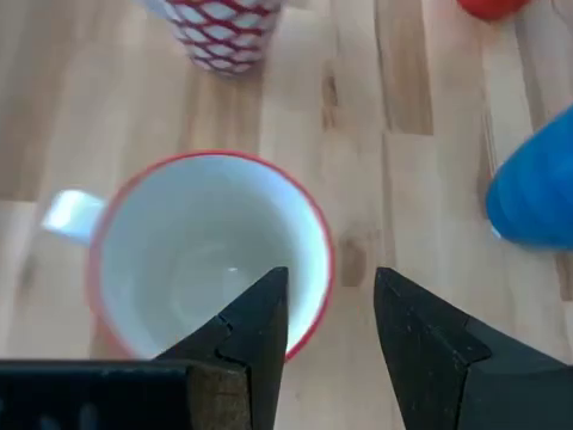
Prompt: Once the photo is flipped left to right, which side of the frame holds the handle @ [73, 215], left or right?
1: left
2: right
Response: 2: right

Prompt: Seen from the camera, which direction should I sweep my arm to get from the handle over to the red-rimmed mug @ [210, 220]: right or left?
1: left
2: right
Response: 2: right

